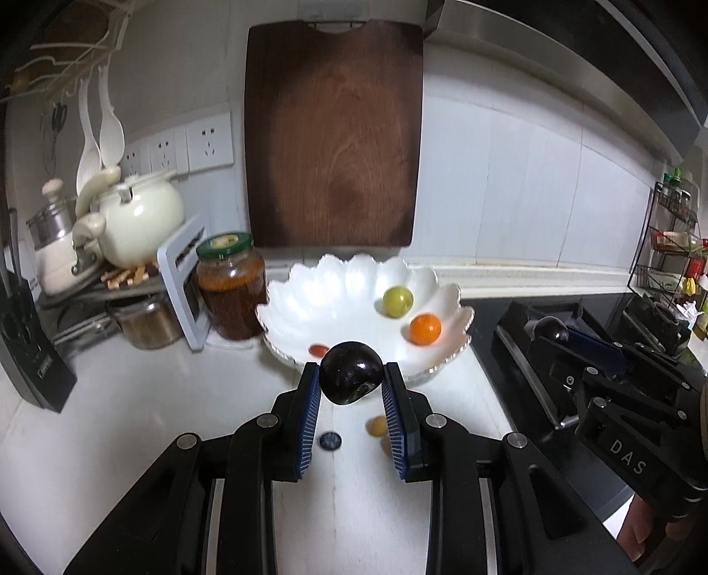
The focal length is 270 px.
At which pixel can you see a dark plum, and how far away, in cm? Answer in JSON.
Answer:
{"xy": [352, 372], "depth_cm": 11.2}

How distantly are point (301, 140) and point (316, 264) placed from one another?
0.226 m

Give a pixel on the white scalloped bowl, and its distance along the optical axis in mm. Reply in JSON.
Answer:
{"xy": [292, 305], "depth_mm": 407}

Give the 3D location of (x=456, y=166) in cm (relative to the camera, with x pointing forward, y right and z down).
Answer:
(40.3, 18.4, -23.0)

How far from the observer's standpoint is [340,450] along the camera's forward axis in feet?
0.815

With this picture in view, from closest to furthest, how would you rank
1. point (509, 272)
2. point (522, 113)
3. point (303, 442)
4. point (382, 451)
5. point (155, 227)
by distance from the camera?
1. point (303, 442)
2. point (382, 451)
3. point (155, 227)
4. point (522, 113)
5. point (509, 272)

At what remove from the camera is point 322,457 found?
241 millimetres

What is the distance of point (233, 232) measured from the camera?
14.27 inches

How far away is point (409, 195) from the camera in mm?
399

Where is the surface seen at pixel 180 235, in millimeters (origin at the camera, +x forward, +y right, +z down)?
(304, -227, -86)

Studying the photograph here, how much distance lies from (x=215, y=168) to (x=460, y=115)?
42.2 centimetres

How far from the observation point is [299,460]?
0.220 feet

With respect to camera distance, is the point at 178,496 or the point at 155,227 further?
the point at 155,227

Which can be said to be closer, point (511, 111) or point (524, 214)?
point (511, 111)

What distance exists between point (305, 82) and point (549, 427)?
0.567m

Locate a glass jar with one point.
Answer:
(230, 287)

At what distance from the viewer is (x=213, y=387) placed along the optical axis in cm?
31.1

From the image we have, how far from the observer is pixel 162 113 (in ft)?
0.995

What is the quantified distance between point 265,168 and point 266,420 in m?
0.390

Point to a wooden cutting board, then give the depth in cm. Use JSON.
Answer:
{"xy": [331, 132], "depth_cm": 34.4}

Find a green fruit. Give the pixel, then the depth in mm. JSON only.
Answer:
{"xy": [397, 301], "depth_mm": 403}

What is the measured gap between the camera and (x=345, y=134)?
346mm
